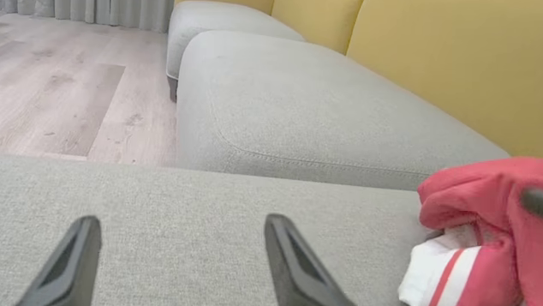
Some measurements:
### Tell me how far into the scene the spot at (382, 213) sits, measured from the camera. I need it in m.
0.40

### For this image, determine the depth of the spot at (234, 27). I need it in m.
1.70

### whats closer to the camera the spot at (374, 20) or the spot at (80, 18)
spot at (374, 20)

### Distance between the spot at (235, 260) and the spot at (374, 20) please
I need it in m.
1.38

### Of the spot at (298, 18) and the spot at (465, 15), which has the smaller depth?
spot at (465, 15)

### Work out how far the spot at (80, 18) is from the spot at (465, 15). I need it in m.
2.99

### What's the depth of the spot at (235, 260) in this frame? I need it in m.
0.28

